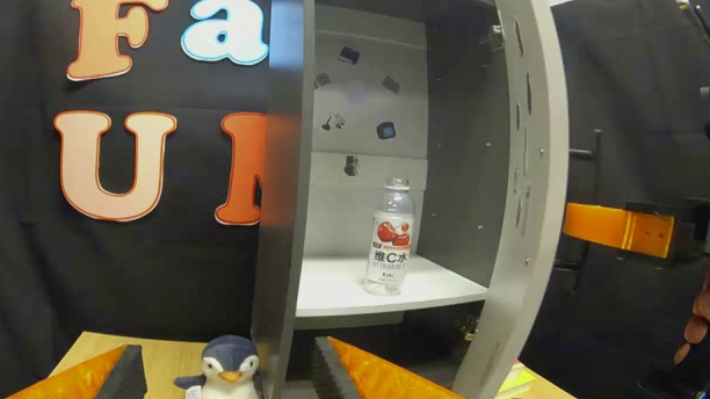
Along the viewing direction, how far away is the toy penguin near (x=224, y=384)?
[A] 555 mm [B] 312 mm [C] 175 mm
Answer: [A]
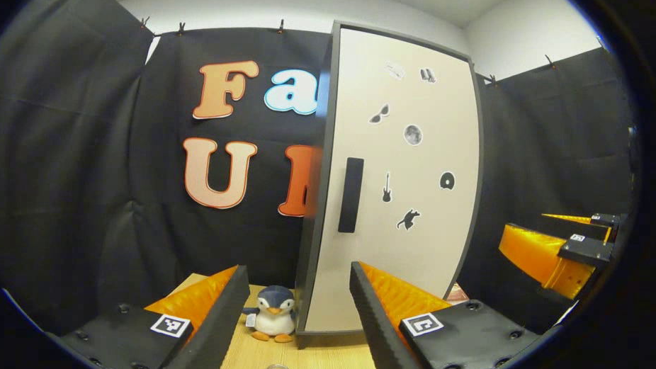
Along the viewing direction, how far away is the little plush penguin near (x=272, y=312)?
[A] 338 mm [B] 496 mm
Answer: [B]
